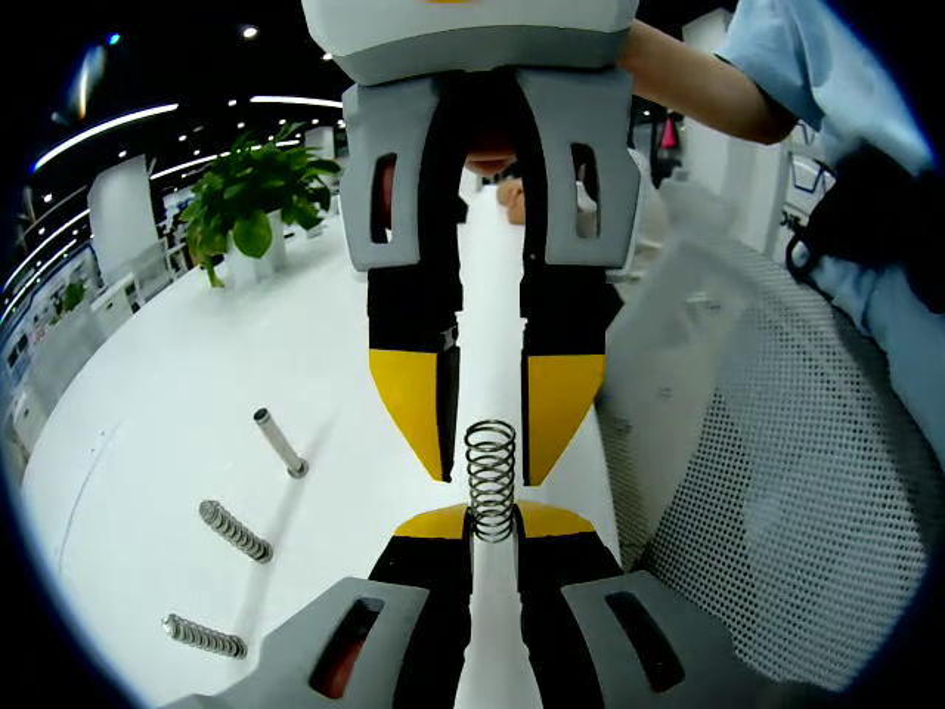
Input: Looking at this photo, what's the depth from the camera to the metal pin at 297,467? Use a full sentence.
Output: The z-distance from the camera to the metal pin at 297,467 is 18.4 cm.
